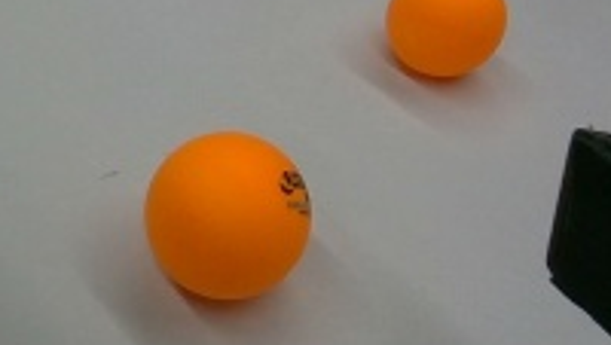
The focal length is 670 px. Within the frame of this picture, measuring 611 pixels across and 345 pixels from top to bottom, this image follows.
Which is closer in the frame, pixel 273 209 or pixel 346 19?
pixel 273 209

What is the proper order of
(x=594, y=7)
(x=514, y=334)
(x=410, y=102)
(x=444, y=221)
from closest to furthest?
(x=514, y=334) < (x=444, y=221) < (x=410, y=102) < (x=594, y=7)

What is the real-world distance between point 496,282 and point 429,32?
0.277 feet

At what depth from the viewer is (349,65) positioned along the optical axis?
0.823ft

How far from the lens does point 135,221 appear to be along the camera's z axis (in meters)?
0.182

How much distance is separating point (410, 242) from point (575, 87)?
114 mm

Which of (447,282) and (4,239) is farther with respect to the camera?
(447,282)

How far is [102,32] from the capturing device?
0.762ft

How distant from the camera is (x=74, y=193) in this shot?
18.2 cm

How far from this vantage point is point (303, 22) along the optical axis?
0.264m

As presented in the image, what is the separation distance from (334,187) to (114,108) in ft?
0.242

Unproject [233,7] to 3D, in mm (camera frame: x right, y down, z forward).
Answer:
(-29, -66, 260)

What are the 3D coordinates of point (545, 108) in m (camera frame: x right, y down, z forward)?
(0.084, -0.024, 0.260)

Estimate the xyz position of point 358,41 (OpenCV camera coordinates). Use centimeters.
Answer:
(2.0, -5.1, 26.3)

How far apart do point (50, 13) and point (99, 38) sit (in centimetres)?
2.3

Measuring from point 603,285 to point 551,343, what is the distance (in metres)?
0.107

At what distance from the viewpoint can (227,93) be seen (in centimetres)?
22.5

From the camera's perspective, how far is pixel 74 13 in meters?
0.236

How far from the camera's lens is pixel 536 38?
291 mm

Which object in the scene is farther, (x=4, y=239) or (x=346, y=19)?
(x=346, y=19)

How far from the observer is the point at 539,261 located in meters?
0.209

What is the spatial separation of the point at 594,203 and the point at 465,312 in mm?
105

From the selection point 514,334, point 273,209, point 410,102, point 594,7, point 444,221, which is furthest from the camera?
point 594,7
